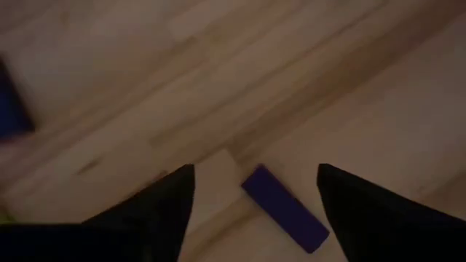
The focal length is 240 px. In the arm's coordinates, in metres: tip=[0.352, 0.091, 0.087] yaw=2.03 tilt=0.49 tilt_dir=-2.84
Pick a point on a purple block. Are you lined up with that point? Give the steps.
Purple block: at (283, 207)
Where the gripper would land: (238, 170)
Offset right in the picture: about 0.033 m
Offset up in the picture: about -0.028 m
Picture right, in the arm's axes = (cos(yaw), sin(yaw)) = (cos(2.03), sin(2.03)) = (-0.443, 0.896)
Picture up, in the arm's axes = (-sin(yaw), cos(yaw)) = (-0.896, -0.443)
Move = offset right * picture right + offset up * picture up = 0.033 * (-0.443, 0.896) + (-0.028) * (-0.896, -0.443) = (0.010, 0.042) m
Goal = tip + move = (0.352, 0.091) + (0.010, 0.042) = (0.362, 0.133) m
Length of the move = sqrt(0.010^2 + 0.042^2) = 0.043 m
Lined up (within 0.02 m)? 0.043 >= 0.02, so no
